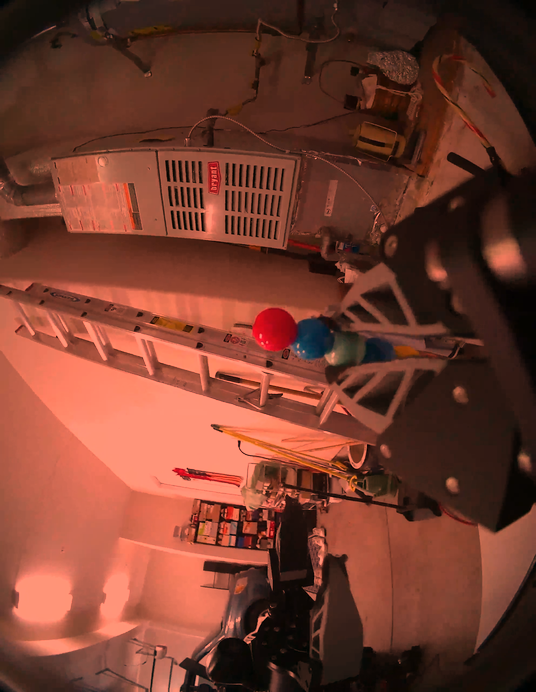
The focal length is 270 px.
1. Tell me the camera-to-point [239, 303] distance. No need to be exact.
Approx. 1.3 m
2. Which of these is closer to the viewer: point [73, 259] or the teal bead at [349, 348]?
The teal bead at [349, 348]
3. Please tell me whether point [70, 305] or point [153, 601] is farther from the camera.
Point [153, 601]
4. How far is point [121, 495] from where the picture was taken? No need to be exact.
Approx. 4.2 m
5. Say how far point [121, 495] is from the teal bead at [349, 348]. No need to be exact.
Approx. 5.5 m
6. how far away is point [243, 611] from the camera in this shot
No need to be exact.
Approx. 3.9 m
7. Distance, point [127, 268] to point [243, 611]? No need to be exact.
Approx. 5.7 m
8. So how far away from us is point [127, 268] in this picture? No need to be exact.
Approx. 1.4 m
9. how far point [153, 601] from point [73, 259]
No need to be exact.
Approx. 6.8 m
